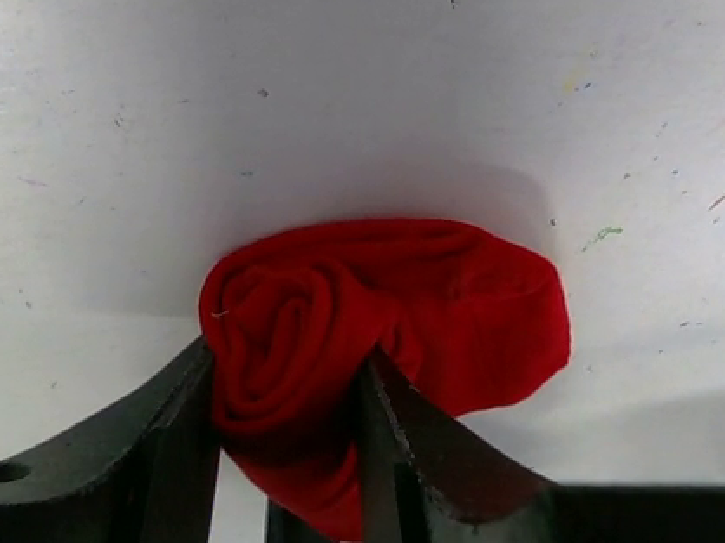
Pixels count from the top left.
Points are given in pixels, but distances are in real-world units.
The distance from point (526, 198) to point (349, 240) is 4 centimetres.
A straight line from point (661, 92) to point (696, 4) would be 2 centimetres long.
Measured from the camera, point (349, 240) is 15 centimetres away.
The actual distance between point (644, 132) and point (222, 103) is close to 9 centimetres.
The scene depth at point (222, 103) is 12 centimetres.
